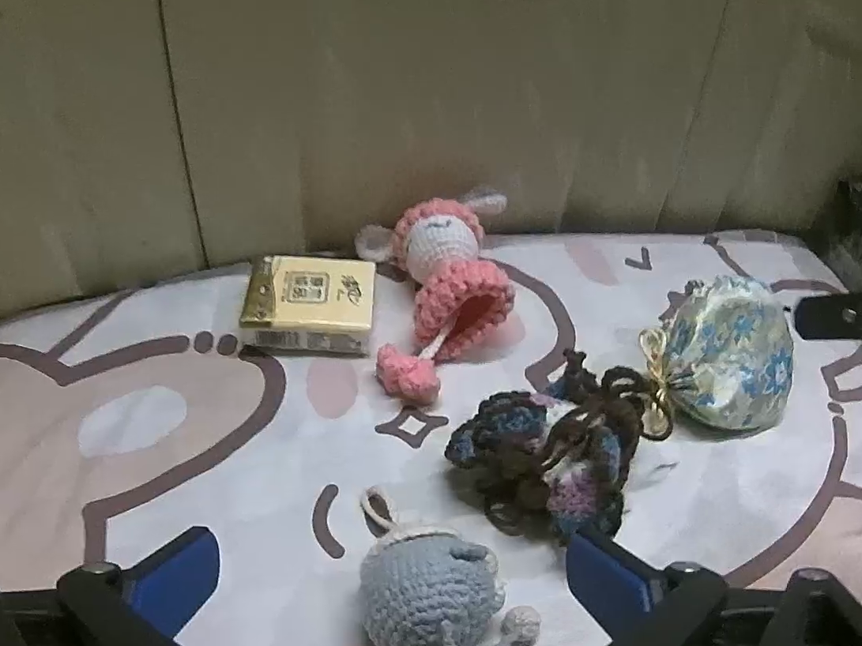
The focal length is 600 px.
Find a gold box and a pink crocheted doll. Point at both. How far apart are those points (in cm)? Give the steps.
Gold box: at (314, 304), depth ≈ 31.0 cm
Pink crocheted doll: at (463, 301), depth ≈ 29.2 cm
Gap in the image plane ≈ 7.6 cm
Depth gap = 31.0 − 29.2 = 1.8 cm
Distance = √(gap in the image plane² + depth gap²) = √(7.6² + 1.8²) = 7.8 cm
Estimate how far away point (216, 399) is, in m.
0.295
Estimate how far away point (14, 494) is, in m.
0.254
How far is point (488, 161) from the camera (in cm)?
34.5
